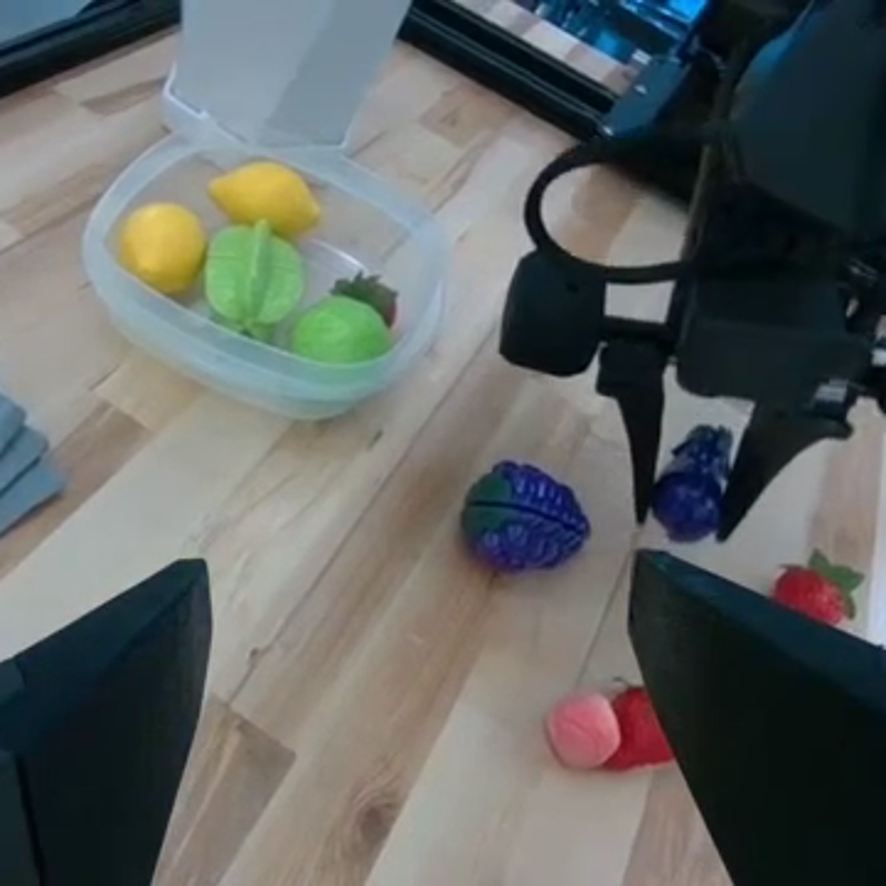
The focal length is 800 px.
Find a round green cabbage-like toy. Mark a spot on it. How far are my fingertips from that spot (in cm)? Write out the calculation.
Where the fingertips would meet: at (416, 591), depth ≈ 11.0 cm
Round green cabbage-like toy: at (338, 333), depth ≈ 37.4 cm
Forward = object depth - fingertip depth = 37.4 - 11.0 = 26.4 cm
Right of the fingertips ≈ -1.2 cm
Down from the fingertips ≈ -7.4 cm
Distance = sqrt(forward^2 + right^2 + down^2) = sqrt(26.4^2 + (-1.2)^2 + (-7.4)^2) = 27.4 cm
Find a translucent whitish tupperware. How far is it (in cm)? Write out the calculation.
Position in the image: (195, 156)
Opposite edges: (97, 209), (422, 209)
Size in pixels = 422 - 97 = 325 px
Physical size ≈ 17.8 cm
Depth = focal length * physical size / size in pixels = 800 * 17.8 / 325 = 43.8 cm
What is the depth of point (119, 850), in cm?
7.6
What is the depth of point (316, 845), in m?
0.284
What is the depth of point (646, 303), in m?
0.548
